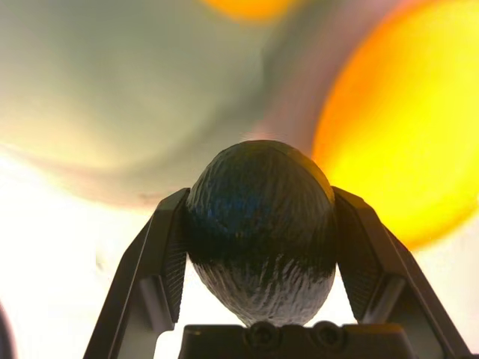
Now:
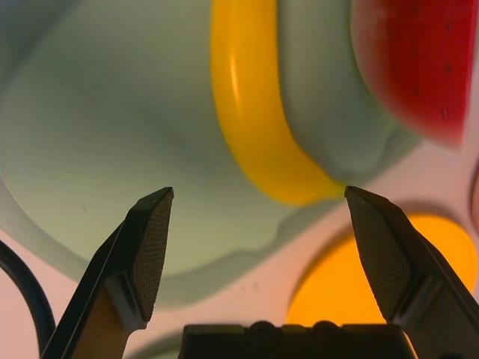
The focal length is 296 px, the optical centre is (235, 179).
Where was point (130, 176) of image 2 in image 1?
[76, 45]
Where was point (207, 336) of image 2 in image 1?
on the gripper
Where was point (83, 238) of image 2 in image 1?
[64, 143]
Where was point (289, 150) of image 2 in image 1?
out of view
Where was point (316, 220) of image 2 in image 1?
[316, 39]
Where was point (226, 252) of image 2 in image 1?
[224, 113]
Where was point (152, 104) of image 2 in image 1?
out of view
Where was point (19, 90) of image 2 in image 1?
out of view
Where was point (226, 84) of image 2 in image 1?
out of view
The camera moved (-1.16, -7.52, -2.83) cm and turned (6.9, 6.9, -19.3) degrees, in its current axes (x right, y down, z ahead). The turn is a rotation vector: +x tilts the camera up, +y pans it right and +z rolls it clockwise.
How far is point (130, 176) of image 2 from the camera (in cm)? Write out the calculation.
In image 1: (76, 45)
Lens distortion: small
With the camera's turn undone = (76, 45) rotated by (-6.9, -6.9, 19.3) degrees = (88, 28)
Parallax in y = 28 - 176 = -148 px
Pixels from centre = 28 - 179 = -151 px
Depth = (focal length * move down - pixels from centre * move ahead) / parallax = (296 * (-7.52) - (-151) * (-2.83)) / (-148) = (-2225.92 - 427.33) / (-148) = -2653.25 / (-148) = 17.9 cm
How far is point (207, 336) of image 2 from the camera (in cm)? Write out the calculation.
In image 1: it moves with the camera, so can't triangulate
Estimated depth ~ 6.2 cm
